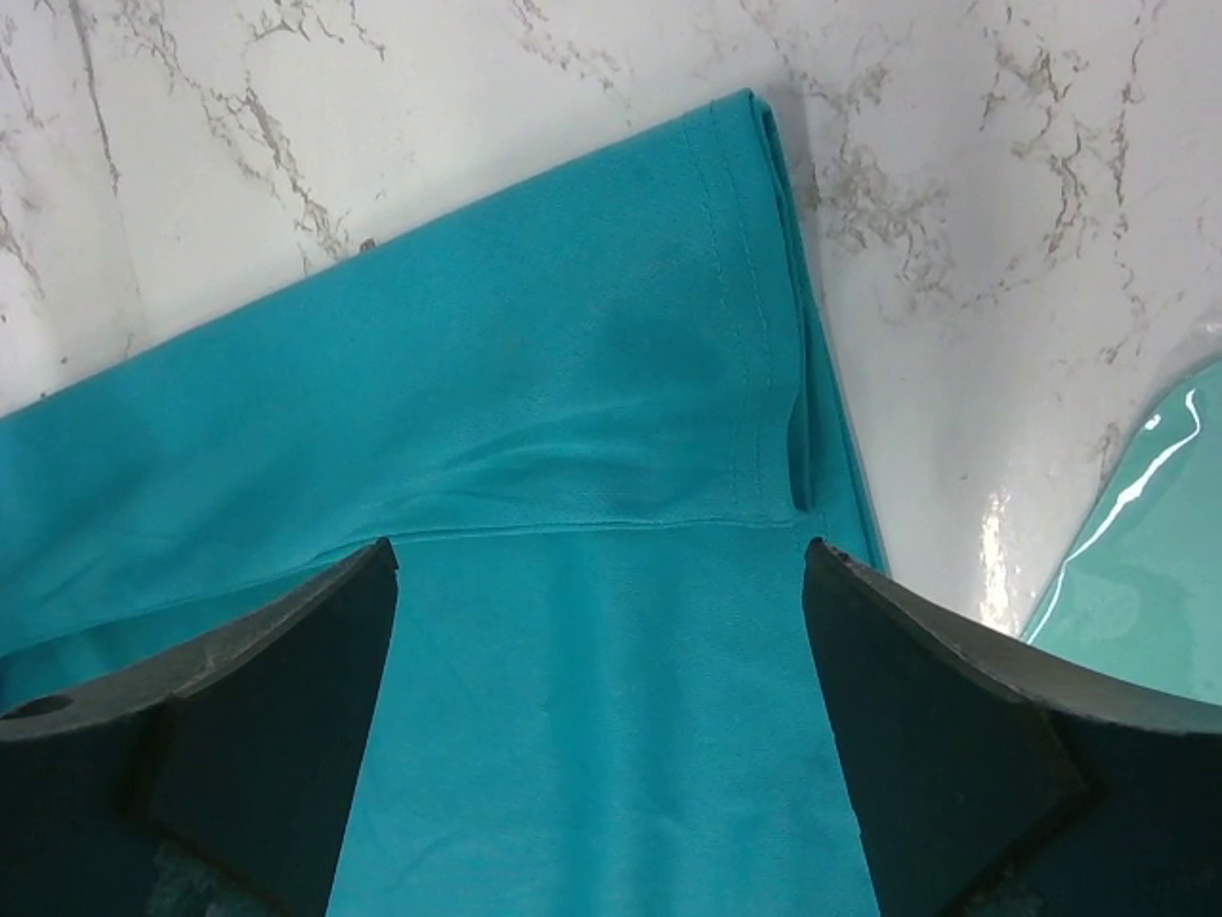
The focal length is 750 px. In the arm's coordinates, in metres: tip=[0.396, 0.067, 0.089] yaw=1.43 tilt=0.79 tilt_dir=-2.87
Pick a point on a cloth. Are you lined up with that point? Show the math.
Cloth: at (566, 390)
Where the gripper would land if it went straight down: (692, 496)
Offset right in the image ≈ -0.037 m
Offset up in the image ≈ 0.030 m
Image right, in the arm's axes = (cos(yaw), sin(yaw)) = (cos(1.43), sin(1.43)) = (0.140, 0.990)
Image up, in the arm's axes = (-sin(yaw), cos(yaw)) = (-0.990, 0.140)
Move = offset right × image right + offset up × image up = -0.037 × (0.140, 0.990) + 0.030 × (-0.990, 0.140) = (-0.035, -0.032) m
New position = tip + move = (0.396, 0.067) + (-0.035, -0.032) = (0.361, 0.035) m
Distance to move = √((-0.035)² + (-0.032)²) = 0.047 m
Lined up (within 0.02 m)? 0.047 ≥ 0.02, so no
